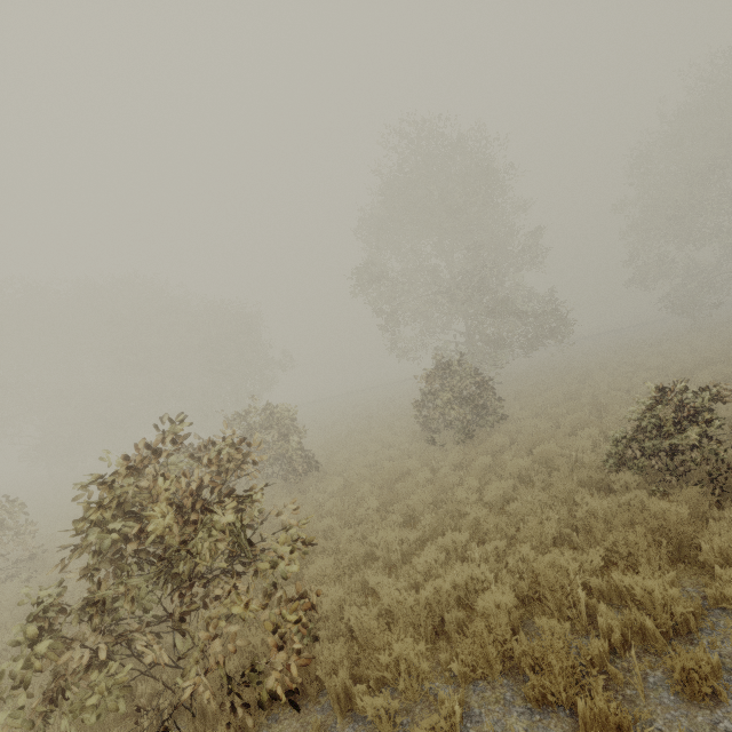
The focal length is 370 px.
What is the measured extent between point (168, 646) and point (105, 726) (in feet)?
4.14

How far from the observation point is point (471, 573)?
617 centimetres

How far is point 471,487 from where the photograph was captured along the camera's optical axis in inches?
364

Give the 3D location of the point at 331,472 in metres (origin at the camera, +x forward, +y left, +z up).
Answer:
(13.45, 1.28, -3.93)

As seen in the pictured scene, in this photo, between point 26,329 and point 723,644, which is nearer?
point 723,644

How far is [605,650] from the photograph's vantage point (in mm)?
4051

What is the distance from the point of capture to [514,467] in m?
9.42

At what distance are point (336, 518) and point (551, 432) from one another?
7.93 meters

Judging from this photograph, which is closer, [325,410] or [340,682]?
[340,682]

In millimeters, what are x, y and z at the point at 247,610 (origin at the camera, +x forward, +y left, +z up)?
(4094, 1324, -2731)

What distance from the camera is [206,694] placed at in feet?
12.0

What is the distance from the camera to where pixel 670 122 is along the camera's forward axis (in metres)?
25.6

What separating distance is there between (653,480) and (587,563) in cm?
345

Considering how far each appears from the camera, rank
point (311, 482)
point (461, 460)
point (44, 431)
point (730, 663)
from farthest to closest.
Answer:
point (44, 431), point (311, 482), point (461, 460), point (730, 663)

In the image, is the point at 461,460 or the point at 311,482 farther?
the point at 311,482

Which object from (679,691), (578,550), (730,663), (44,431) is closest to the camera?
(679,691)

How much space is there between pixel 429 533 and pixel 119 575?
17.6 ft

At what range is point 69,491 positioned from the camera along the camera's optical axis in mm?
25109

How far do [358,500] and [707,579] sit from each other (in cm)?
751

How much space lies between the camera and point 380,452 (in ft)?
46.8

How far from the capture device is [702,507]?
6.27 metres

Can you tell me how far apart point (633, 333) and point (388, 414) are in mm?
31182
